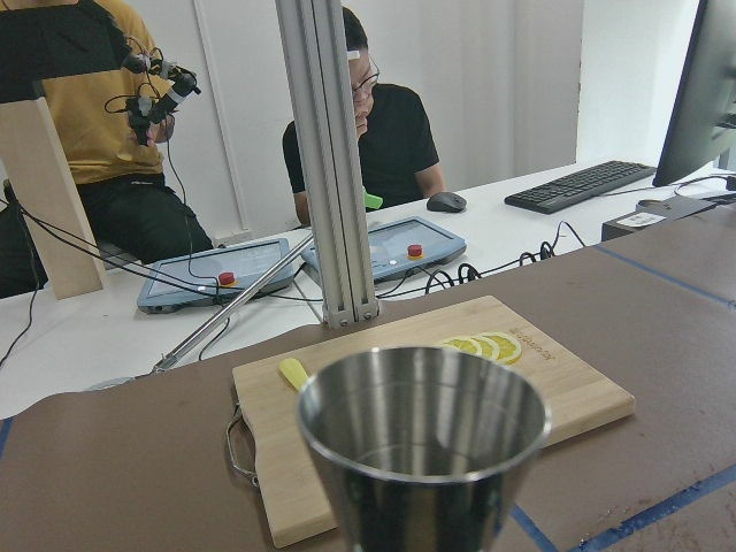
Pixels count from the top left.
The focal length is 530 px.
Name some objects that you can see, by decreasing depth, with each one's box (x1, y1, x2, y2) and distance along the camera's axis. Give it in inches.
black computer mouse: [427, 191, 467, 213], 53.2 in
black keyboard: [505, 161, 656, 214], 51.5 in
black box: [601, 195, 716, 241], 40.4 in
wooden board: [0, 97, 106, 299], 40.0 in
black computer monitor: [653, 0, 736, 186], 37.1 in
lemon slice: [473, 331, 522, 365], 22.1 in
yellow knife handle: [278, 358, 309, 391], 22.0 in
lemon slice: [437, 336, 483, 355], 22.0 in
lemon slice: [471, 335, 501, 360], 21.7 in
aluminum extrusion post: [276, 0, 378, 328], 21.1 in
wooden cutting board: [233, 296, 635, 547], 18.9 in

